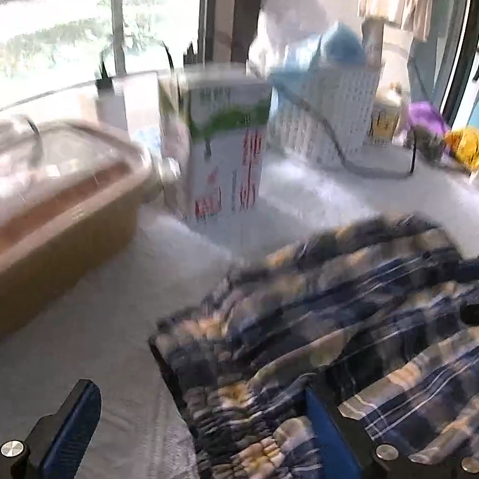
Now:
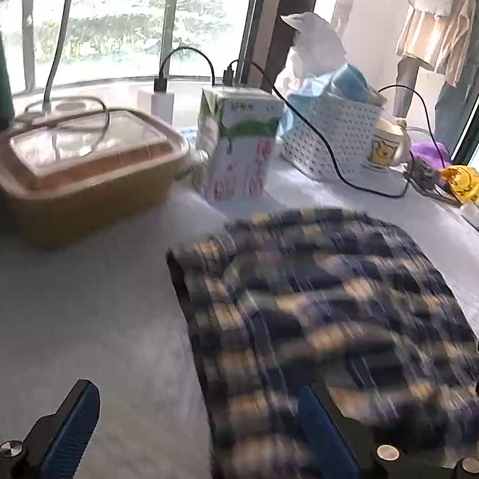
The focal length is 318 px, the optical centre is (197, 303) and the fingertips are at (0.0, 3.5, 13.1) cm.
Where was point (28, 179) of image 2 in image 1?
out of view
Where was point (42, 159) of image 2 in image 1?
out of view
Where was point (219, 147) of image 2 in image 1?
[193, 155]
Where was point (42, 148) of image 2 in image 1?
out of view
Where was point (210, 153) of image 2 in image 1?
[183, 163]
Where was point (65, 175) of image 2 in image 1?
out of view
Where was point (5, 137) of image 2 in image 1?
out of view
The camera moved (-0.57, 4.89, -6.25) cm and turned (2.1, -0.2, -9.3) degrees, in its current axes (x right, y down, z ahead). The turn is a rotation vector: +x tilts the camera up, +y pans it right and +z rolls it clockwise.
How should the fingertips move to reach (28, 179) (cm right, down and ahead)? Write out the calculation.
Same point in image 1: out of view, so can't triangulate
Estimated depth: about 18.2 cm
Right of the camera: about -11.5 cm
Down from the camera: about -8.5 cm
Offset = (right, down, depth) - fingertips = (-11.5, -8.5, 18.2) - (0.0, 3.5, 13.1) = (-11.5, -12.0, 5.1) cm
Is that point where the fingertips would close? no
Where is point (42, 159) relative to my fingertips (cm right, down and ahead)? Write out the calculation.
Same point in image 1: out of view, so can't triangulate
Estimated depth: about 19.5 cm
Right of the camera: about -11.3 cm
Down from the camera: about -10.6 cm
Offset = (right, down, depth) - fingertips = (-11.3, -10.6, 19.5) - (0.0, 3.5, 13.1) = (-11.3, -14.1, 6.4) cm
Is that point where the fingertips would close? no
